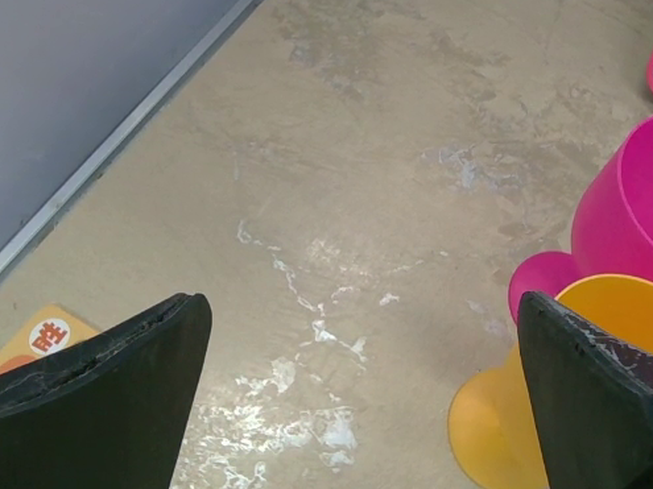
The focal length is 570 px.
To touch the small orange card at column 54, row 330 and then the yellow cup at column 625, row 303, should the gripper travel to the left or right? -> Right.
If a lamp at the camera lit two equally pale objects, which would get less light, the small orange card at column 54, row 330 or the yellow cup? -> The small orange card.
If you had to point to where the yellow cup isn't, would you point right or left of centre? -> Left.
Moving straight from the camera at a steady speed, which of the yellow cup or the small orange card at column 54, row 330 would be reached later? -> The small orange card.
